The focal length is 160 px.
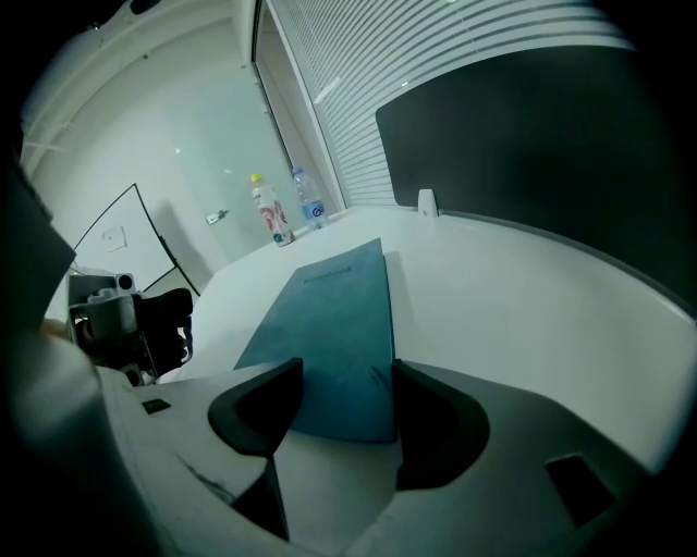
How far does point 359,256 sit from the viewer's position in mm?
163

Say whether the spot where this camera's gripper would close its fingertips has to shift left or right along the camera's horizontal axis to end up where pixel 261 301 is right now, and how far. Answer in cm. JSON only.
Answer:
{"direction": "left", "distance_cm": 12.9}

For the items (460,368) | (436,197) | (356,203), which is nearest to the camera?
(460,368)

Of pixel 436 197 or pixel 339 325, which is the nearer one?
pixel 339 325

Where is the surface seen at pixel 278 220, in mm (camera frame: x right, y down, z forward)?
(-197, -153, 422)

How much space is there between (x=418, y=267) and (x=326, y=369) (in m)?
0.156

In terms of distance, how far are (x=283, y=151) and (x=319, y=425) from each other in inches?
68.71

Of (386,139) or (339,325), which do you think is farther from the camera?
(386,139)

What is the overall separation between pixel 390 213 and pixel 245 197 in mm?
1416

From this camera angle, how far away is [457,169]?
0.697 ft

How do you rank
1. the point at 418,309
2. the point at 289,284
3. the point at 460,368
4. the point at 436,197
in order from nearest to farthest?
the point at 460,368
the point at 418,309
the point at 289,284
the point at 436,197

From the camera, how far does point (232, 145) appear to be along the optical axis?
1.011 metres

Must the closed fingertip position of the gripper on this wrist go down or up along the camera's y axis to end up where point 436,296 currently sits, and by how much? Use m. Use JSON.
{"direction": "up", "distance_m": 0.033}

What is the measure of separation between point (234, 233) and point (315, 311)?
1.614 metres

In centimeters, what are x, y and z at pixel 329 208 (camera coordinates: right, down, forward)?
(-22.7, -75.6, 176.5)

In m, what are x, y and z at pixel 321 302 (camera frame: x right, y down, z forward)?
(-0.023, 0.023, 0.136)

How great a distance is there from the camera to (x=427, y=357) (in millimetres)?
105

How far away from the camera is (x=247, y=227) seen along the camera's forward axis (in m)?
1.340

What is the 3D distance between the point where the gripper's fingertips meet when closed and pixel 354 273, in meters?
0.069

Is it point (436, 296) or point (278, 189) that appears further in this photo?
point (278, 189)

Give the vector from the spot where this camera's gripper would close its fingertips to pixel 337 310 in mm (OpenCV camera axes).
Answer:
(-3, -26, 18)

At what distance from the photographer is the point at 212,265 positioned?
1.448 m

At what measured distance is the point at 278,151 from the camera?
119.4 cm

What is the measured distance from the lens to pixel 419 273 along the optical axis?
18.3 centimetres

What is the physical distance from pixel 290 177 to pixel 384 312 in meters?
1.632

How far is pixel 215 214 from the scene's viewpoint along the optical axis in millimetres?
1167

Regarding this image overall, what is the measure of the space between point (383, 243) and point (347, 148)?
0.470m
